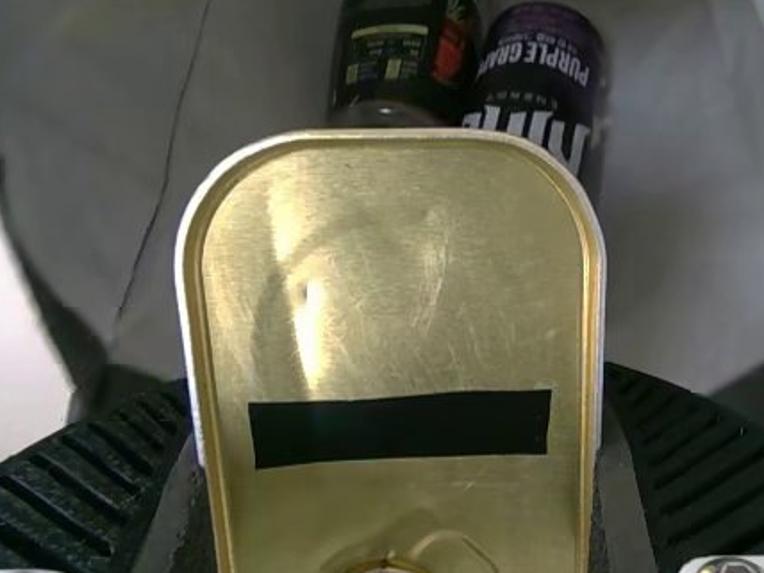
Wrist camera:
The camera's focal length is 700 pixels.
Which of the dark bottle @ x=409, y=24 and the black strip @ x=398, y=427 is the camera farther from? dark bottle
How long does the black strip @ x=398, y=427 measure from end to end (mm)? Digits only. 40
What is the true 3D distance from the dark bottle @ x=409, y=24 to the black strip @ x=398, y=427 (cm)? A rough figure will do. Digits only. 25
